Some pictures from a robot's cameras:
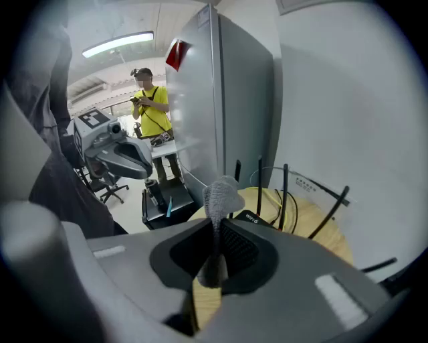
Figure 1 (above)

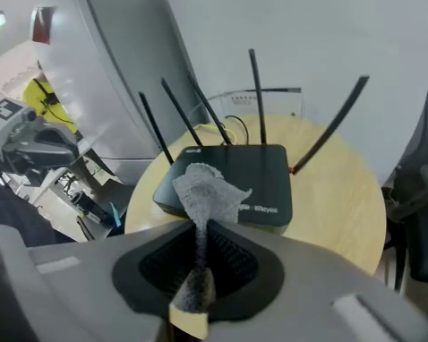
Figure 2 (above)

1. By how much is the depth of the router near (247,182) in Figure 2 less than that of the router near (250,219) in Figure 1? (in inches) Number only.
1.6
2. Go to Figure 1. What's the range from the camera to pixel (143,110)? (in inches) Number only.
41.0
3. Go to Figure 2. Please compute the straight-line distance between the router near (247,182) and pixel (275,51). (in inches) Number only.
16.6
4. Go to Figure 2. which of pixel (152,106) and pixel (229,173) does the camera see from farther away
pixel (152,106)
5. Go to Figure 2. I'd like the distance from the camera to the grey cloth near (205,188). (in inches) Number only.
4.6
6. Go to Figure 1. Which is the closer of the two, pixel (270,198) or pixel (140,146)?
pixel (140,146)
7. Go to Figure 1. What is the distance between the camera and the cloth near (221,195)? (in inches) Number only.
4.5
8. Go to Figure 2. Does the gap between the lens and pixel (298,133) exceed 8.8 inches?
Yes.
